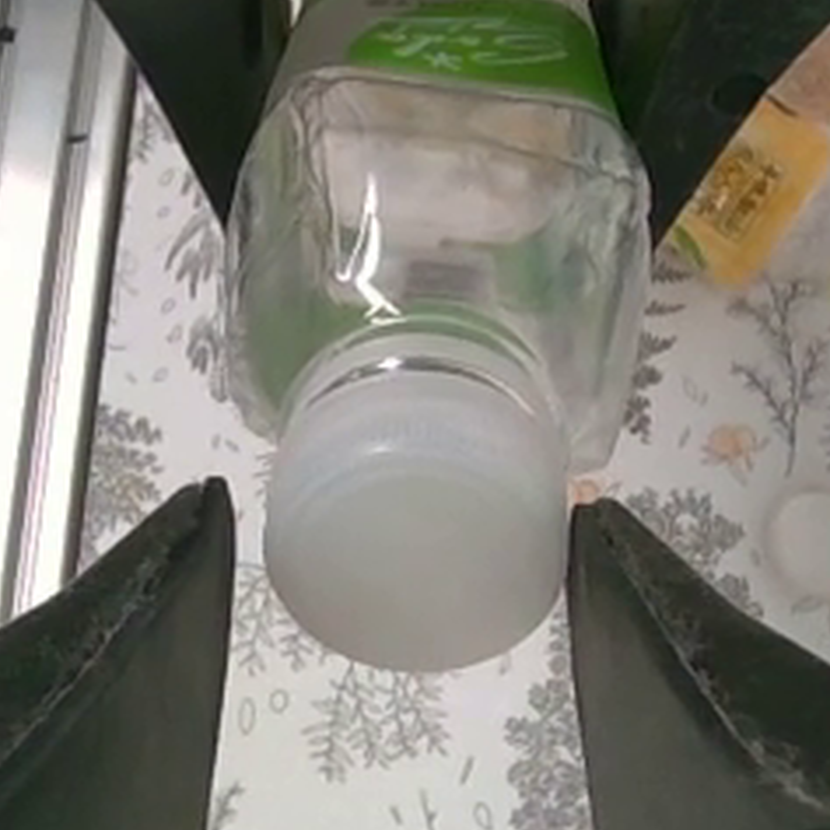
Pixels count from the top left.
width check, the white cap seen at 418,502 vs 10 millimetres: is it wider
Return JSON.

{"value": true}

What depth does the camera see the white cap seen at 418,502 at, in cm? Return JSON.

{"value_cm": 13.9}

